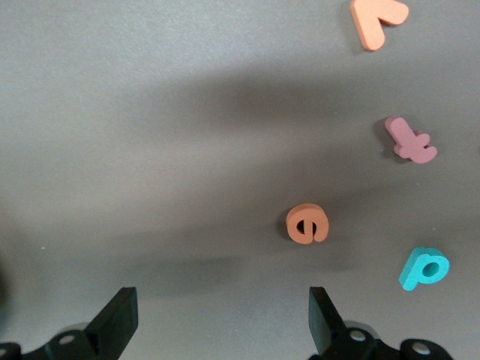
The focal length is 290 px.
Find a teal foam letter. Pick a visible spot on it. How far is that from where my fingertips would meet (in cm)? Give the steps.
Where the fingertips would meet: pixel (224, 293), depth ~ 16.4 cm
Teal foam letter: pixel (427, 265), depth ~ 19.5 cm
Forward = object depth - fingertip depth = 19.5 - 16.4 = 3.1 cm
Right of the fingertips ~ 13.6 cm
Down from the fingertips ~ -0.6 cm
Distance = sqrt(forward**2 + right**2 + down**2) = sqrt(3.1**2 + 13.6**2 + (-0.6)**2) = 14.0 cm
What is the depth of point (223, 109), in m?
0.158
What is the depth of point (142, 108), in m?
0.158
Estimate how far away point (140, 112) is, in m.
0.159
